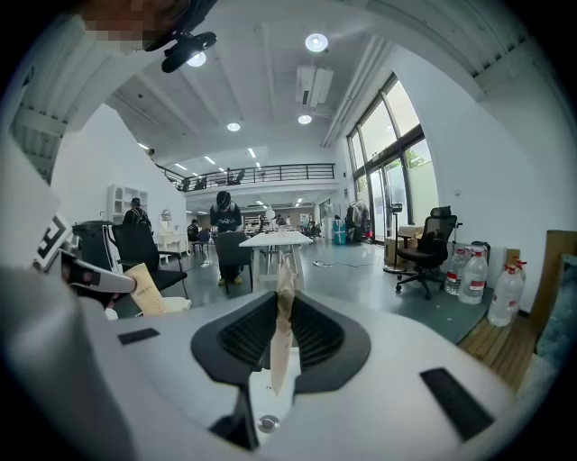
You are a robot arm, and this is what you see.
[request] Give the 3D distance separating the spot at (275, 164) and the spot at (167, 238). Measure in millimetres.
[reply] 5114 mm
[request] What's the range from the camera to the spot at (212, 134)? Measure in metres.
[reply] 4.976 m
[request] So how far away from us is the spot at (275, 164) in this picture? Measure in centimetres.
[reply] 592.2 cm
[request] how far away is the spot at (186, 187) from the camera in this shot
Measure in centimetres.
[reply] 600.4 cm
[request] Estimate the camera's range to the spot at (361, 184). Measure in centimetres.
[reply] 438.6 cm
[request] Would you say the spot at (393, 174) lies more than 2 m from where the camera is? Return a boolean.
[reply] true
